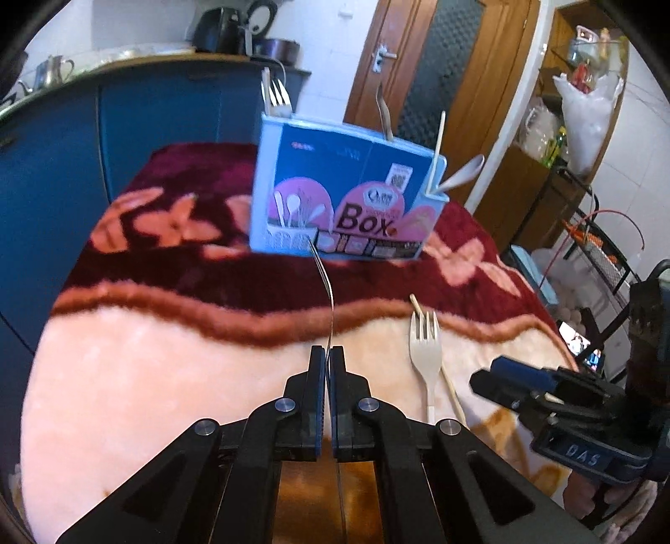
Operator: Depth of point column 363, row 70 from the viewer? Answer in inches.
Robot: Roughly 40.4 in.
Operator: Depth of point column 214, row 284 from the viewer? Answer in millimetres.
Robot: Roughly 186 mm.
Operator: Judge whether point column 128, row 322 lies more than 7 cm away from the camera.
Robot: Yes
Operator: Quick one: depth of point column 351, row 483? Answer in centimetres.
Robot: Somewhere near 11.3 cm.
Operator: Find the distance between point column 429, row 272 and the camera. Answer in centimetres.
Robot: 26.2 cm, roughly.
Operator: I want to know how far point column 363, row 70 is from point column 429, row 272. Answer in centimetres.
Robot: approx 138.2 cm
